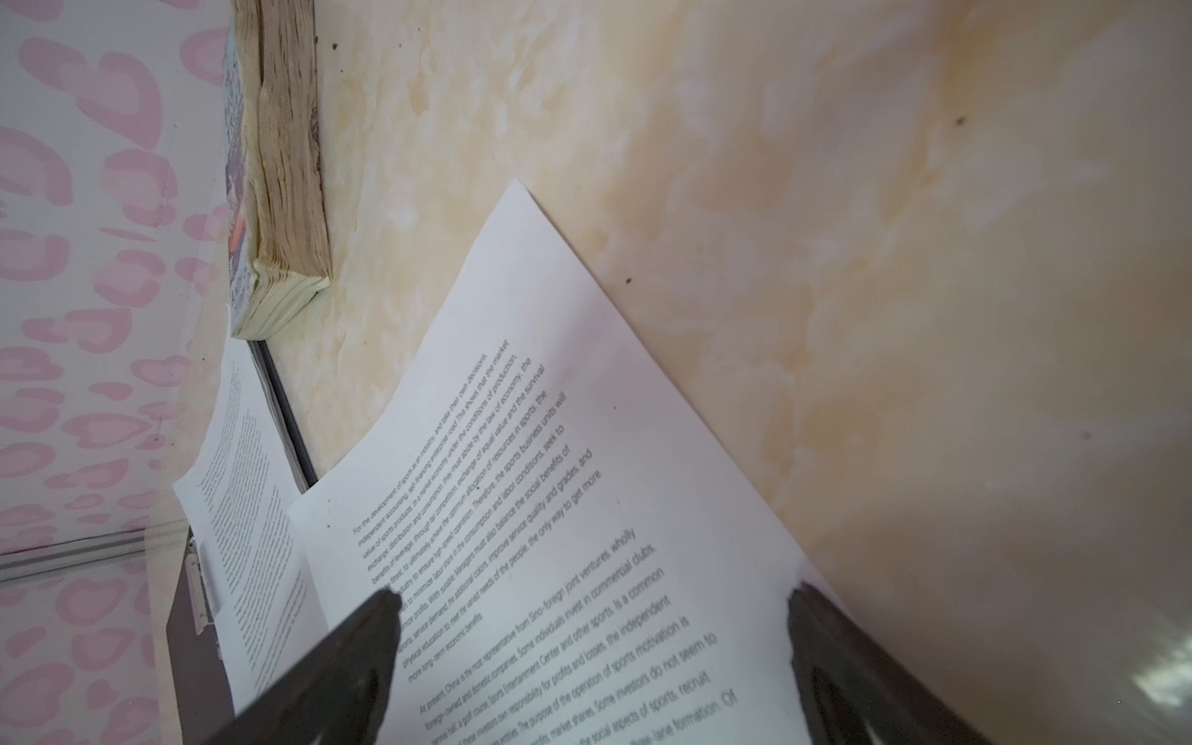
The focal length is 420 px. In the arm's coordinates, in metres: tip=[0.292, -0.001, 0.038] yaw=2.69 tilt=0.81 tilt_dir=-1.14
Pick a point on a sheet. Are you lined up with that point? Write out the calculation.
Sheet: pixel (593, 567)
Where the gripper would land, going straight down: (657, 564)
Error right in the image ≈ -0.022 m
Error up in the image ≈ -0.006 m
Image right, in the arm's axes = (cos(yaw), sin(yaw)) = (cos(2.69), sin(2.69)) = (-0.900, 0.436)
Image up, in the arm's axes = (-sin(yaw), cos(yaw)) = (-0.436, -0.900)
Move = error right · image right + error up · image up = -0.022 · (-0.900, 0.436) + (-0.006) · (-0.436, -0.900) = (0.022, -0.004) m
Target = tip + move = (0.292, -0.001) + (0.022, -0.004) = (0.314, -0.005) m
Length of the move = √(0.022² + (-0.004)²) = 0.022 m
Lined up (within 0.02 m)? 0.022 ≥ 0.02, so no
